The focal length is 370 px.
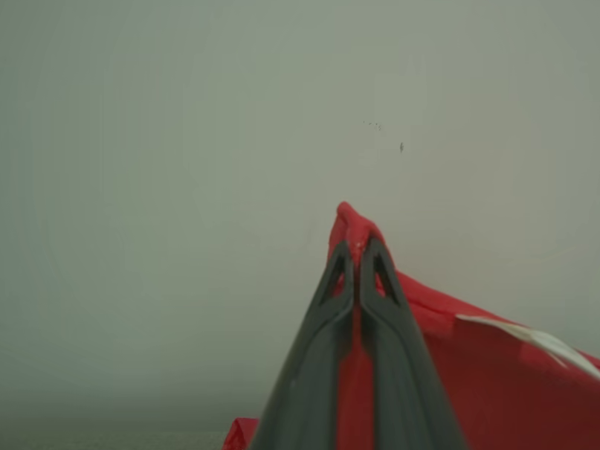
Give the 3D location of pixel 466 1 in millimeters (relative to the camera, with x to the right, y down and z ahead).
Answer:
(152, -208, 313)

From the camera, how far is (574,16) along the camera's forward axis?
1.068ft

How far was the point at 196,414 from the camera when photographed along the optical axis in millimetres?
416

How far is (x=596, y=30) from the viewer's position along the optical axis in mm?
332

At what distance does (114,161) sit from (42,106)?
0.065 metres

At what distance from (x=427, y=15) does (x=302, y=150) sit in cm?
16.8

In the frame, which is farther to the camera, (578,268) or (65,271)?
(578,268)

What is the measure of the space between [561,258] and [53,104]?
1.798 feet

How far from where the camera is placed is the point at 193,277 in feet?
1.209

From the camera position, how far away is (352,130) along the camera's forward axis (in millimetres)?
339

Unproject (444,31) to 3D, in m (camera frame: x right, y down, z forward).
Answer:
(0.132, -0.180, 0.319)

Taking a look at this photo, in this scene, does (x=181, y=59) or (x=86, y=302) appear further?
(x=86, y=302)

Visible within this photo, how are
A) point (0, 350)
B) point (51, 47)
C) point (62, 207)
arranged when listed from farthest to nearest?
point (0, 350), point (62, 207), point (51, 47)

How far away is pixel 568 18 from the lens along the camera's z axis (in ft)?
1.068

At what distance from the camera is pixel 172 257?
36.0 cm

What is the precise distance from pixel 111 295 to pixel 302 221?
0.625 ft

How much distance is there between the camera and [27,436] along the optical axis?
277 millimetres

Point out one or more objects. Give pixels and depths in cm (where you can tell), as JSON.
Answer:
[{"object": "plain pale wall", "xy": [173, 143], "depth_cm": 32.9}, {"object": "garment", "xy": [529, 397]}]
